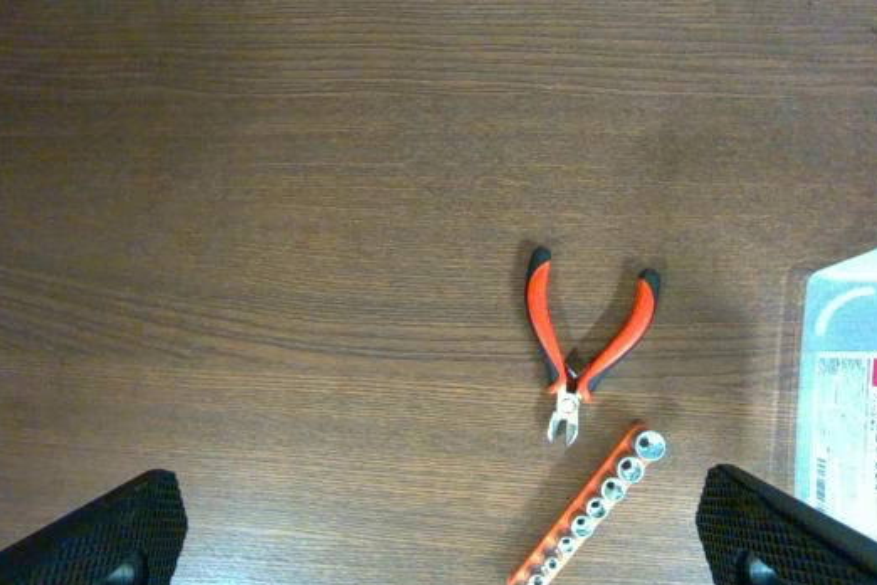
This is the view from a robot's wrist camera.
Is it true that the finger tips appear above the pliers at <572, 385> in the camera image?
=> no
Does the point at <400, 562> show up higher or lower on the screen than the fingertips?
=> lower
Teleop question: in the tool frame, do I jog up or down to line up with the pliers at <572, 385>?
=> down
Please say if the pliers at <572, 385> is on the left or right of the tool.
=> right
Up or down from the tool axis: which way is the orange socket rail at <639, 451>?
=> down
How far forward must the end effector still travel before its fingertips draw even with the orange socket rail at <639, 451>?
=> approximately 6.3 inches
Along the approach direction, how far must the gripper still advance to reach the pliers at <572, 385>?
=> approximately 7.3 inches
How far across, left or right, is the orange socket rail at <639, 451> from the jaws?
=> 4.2 inches right
